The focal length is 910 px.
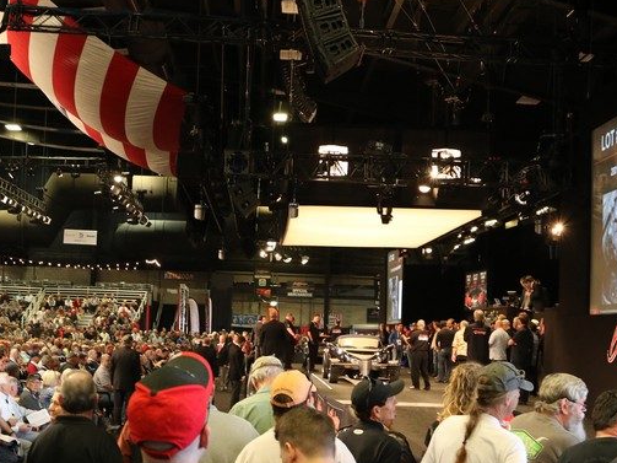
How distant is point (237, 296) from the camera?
1678 inches

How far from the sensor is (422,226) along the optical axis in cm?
2081

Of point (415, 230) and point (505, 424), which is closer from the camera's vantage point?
point (505, 424)

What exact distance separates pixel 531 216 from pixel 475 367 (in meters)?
14.7

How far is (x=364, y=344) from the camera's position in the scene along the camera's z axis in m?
17.5

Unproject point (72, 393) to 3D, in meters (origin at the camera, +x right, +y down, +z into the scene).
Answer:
(-1.09, 0.75, 4.11)

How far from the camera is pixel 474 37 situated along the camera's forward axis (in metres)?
11.2

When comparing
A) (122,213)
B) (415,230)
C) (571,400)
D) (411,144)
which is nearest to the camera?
(571,400)

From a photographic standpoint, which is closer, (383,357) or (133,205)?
(383,357)

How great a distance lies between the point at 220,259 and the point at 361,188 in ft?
69.2

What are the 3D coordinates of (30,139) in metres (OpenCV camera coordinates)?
(-8.45, -2.79, 27.27)

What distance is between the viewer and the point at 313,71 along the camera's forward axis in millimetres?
11665

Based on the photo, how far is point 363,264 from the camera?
1712 inches

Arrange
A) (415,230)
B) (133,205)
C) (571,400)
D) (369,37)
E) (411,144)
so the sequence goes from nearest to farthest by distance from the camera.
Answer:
(571,400), (369,37), (411,144), (415,230), (133,205)

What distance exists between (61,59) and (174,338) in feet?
43.7

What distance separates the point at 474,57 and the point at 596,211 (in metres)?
3.00

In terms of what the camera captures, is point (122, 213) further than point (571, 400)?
Yes

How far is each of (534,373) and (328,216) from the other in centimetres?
562

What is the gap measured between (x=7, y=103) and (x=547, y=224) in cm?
1338

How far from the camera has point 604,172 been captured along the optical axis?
1246 centimetres

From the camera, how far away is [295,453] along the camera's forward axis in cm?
266

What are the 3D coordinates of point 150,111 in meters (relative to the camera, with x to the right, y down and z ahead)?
(-2.27, -1.72, 12.97)

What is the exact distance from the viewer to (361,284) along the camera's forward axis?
43.5 meters
